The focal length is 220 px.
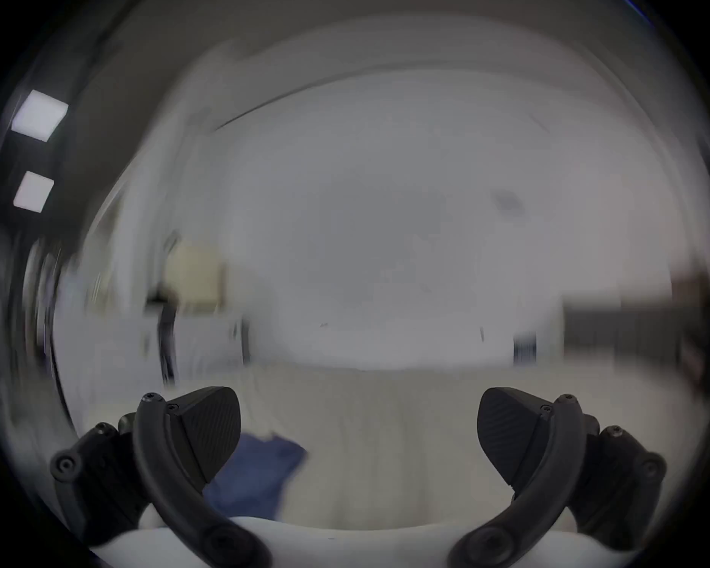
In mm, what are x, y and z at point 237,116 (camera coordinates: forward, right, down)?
(2009, -1548, -2203)

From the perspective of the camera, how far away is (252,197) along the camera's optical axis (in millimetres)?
1672

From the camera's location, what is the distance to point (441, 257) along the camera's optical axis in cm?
126.4

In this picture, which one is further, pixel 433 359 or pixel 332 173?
pixel 332 173

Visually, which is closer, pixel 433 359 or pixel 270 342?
pixel 433 359

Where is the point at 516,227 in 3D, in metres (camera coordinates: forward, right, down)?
(1.171, 1.094, -0.385)

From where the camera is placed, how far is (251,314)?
1.501 m

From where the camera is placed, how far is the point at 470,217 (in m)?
1.256

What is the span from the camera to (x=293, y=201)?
1561 millimetres

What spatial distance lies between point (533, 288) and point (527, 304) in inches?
4.60

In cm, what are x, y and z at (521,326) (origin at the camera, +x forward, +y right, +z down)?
(107.6, 104.1, 26.8)

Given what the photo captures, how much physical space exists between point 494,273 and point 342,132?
1632 mm

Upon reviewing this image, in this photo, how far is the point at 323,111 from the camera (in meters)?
1.660

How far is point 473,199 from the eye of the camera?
1265mm

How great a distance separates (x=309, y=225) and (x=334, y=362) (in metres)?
0.964

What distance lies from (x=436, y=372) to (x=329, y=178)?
60.83 inches

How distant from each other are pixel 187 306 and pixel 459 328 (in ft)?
5.621

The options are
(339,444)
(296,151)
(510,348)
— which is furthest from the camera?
(296,151)

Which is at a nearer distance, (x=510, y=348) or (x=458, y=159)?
(x=510, y=348)

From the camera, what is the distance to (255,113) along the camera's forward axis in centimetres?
192.7

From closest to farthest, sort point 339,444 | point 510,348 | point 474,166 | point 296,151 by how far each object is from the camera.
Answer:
point 339,444, point 510,348, point 474,166, point 296,151

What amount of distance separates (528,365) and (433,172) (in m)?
1.458

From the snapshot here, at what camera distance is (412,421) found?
25.16 inches
